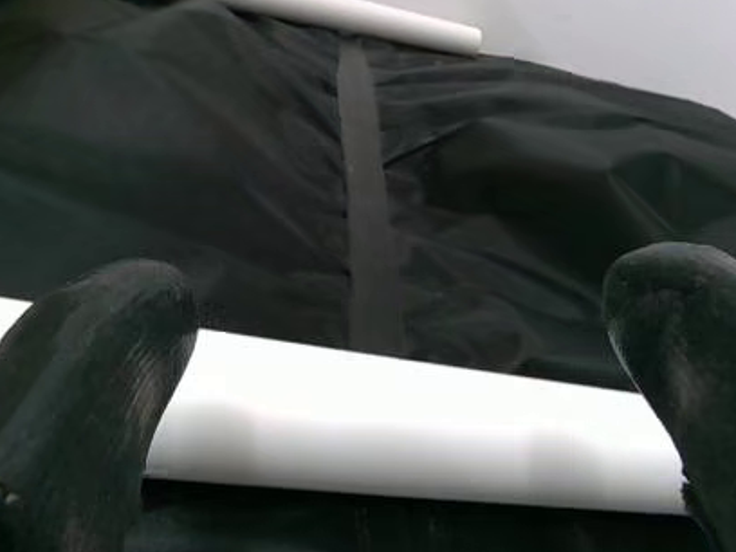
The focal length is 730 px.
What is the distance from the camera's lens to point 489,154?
34.2 cm

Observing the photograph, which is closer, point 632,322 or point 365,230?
point 632,322

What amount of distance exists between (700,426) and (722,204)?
249 mm

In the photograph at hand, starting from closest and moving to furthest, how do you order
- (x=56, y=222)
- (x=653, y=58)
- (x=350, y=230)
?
(x=56, y=222) → (x=350, y=230) → (x=653, y=58)

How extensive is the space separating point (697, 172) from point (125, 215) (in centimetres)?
23.2

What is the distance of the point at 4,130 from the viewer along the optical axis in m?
0.250

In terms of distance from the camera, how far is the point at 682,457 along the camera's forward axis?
9.0 centimetres

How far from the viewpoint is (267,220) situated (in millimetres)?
268

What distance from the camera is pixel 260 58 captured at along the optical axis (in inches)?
16.47

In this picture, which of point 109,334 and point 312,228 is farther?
point 312,228

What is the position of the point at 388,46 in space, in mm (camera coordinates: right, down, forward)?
(16, -184, 568)

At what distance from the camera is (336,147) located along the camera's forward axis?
1.181 feet

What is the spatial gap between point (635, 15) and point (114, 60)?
46.0cm

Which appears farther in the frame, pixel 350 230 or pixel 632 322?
pixel 350 230

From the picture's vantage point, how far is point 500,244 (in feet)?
1.018

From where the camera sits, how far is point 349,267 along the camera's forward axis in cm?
27.0

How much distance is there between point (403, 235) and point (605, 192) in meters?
0.085

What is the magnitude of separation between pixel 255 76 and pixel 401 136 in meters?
0.086

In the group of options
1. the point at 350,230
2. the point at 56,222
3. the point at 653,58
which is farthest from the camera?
the point at 653,58

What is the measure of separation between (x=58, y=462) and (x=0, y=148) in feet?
0.689

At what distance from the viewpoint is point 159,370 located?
0.089 metres

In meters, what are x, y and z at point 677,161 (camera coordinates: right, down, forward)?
(0.132, -0.050, 0.313)

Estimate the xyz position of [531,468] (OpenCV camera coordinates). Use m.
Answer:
(0.037, 0.044, 0.173)
